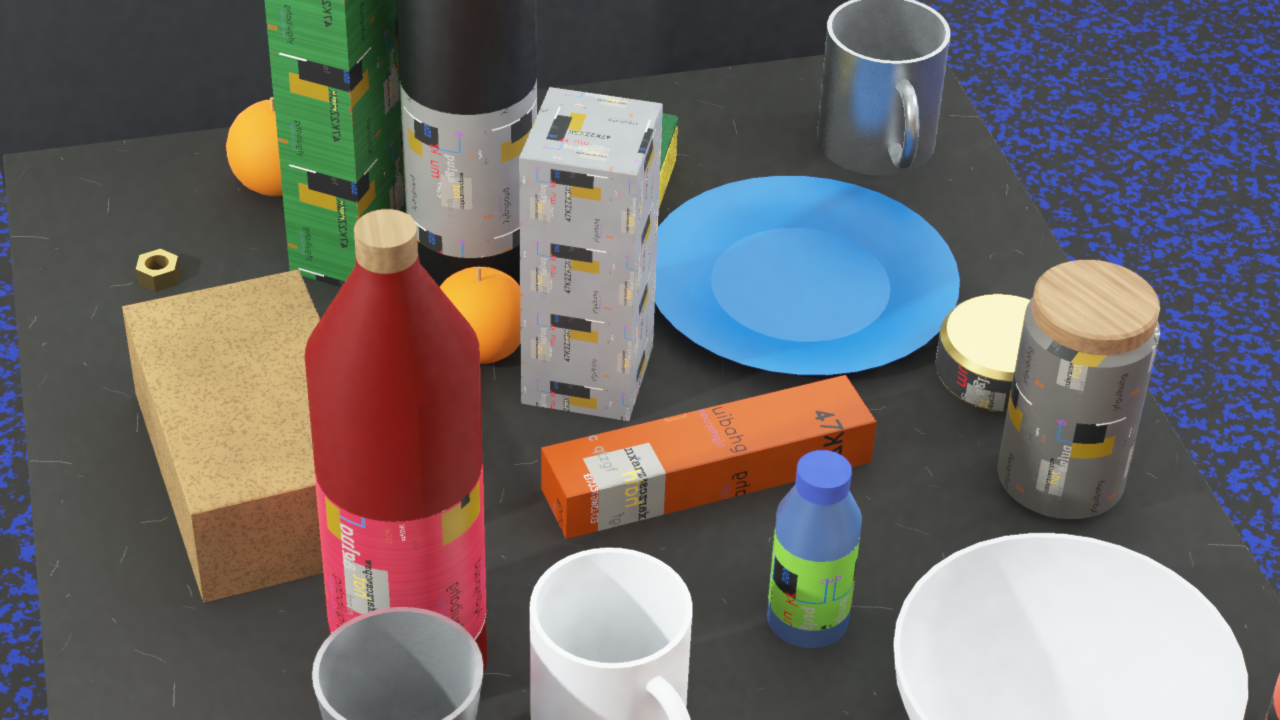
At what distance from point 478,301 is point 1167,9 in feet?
6.875

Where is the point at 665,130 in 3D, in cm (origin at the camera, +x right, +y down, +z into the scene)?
(1.8, -16.3, 164.8)

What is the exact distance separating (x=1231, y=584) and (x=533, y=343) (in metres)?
0.448

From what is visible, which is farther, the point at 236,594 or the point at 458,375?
the point at 236,594

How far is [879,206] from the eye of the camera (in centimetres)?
163.1

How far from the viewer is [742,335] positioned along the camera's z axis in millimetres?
1529

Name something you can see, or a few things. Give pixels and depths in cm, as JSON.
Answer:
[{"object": "bottle", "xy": [398, 438], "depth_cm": 115.0}]

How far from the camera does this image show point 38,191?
5.382 ft

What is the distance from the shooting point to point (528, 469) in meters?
1.442

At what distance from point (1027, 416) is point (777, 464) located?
0.509 feet

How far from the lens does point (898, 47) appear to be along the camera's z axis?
1706 mm

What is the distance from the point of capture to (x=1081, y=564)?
132.2 centimetres

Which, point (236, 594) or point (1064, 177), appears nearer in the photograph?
point (236, 594)

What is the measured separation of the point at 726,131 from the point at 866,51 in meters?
0.118

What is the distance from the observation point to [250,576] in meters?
1.350

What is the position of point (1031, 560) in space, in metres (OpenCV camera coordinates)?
(0.223, 0.114, 1.323)

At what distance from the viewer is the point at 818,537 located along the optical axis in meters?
1.281

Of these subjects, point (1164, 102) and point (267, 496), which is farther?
point (1164, 102)
